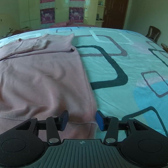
What's farther from the viewpoint: the dark door near (x=114, y=13) or the surface at (x=84, y=26)? The dark door near (x=114, y=13)
How far does the wooden chair near (x=153, y=33) lie from the point of view of this shot? About 1696 mm
Length of the straight line joining the wooden chair near (x=153, y=33) and the surface at (x=79, y=47)? About 2450 mm
What is the distance between the camera and the surface at (x=45, y=95)? About 186 mm
From this vantage point, how far off is the surface at (x=9, y=118)? About 134 mm
Tell me the distance from the camera to the surface at (x=38, y=71). About 241 mm
In this photo, does the surface at (x=76, y=32) lie less than 800 mm from the point the shot was taken from? Yes
